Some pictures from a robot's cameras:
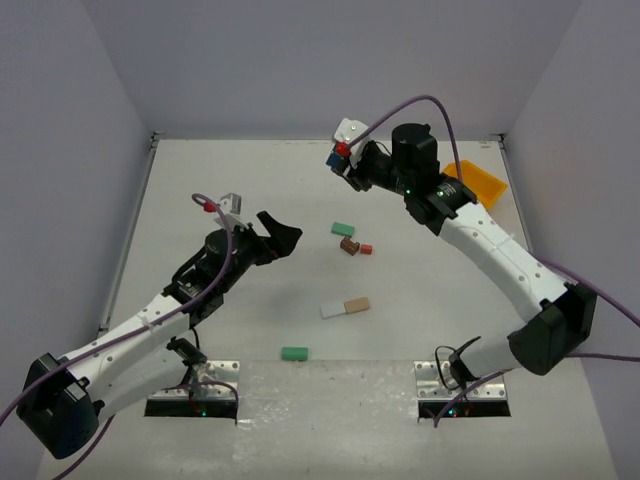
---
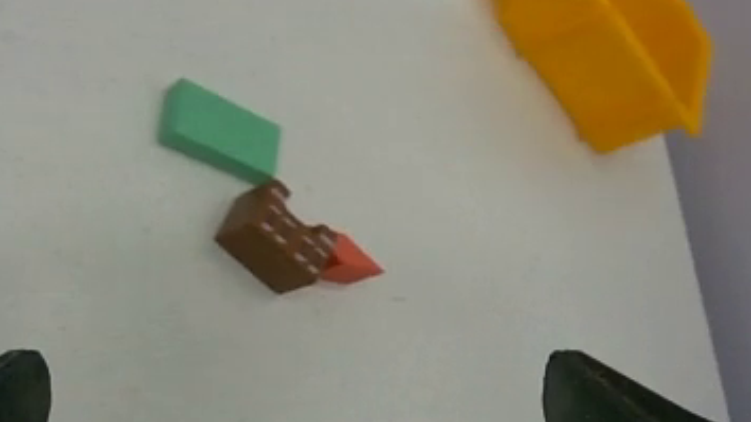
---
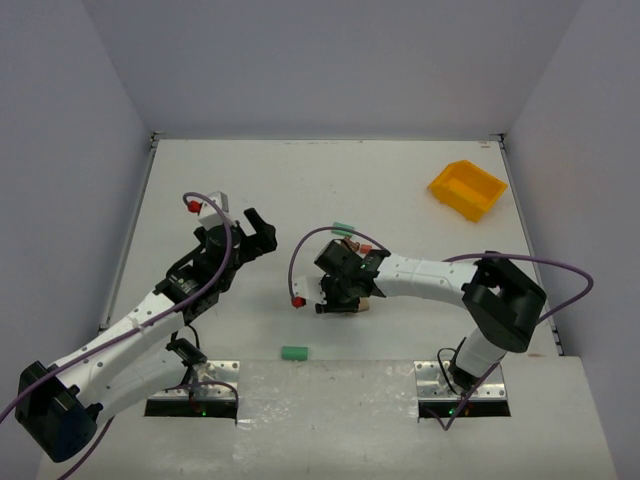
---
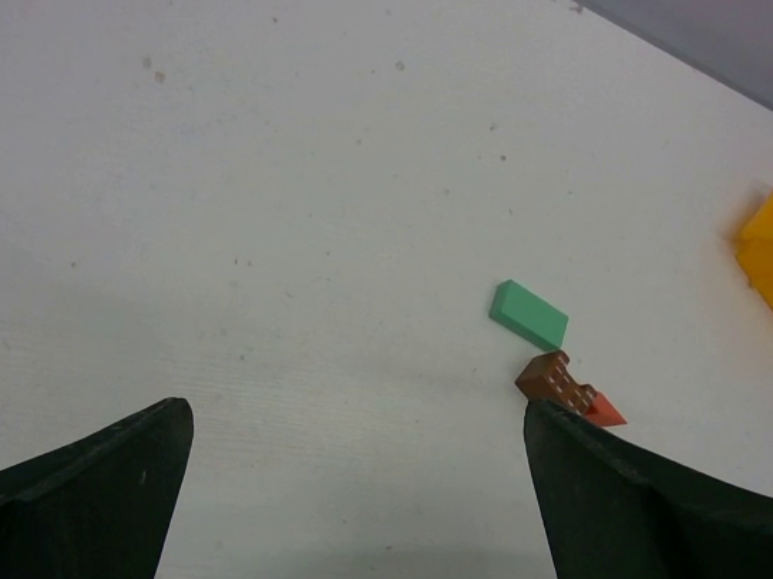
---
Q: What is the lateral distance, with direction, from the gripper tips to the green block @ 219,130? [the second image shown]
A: 44 mm left
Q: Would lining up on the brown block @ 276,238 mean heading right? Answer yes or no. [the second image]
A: no
